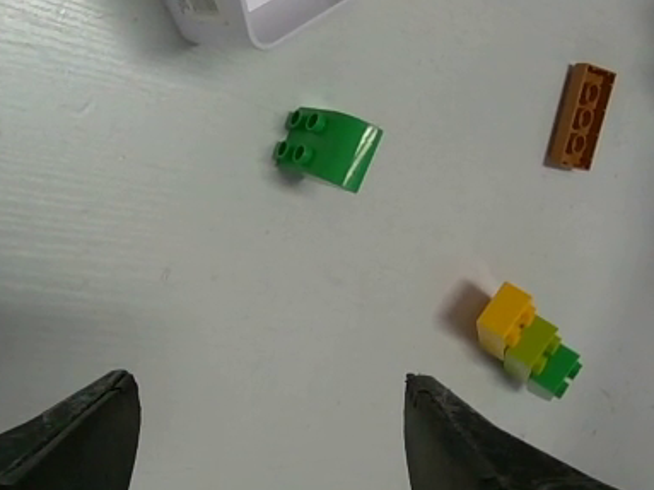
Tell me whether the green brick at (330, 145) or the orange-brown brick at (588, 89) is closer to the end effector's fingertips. Pretty sure it's the green brick.
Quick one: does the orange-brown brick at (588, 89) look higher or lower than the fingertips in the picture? The orange-brown brick at (588, 89) is higher in the picture.
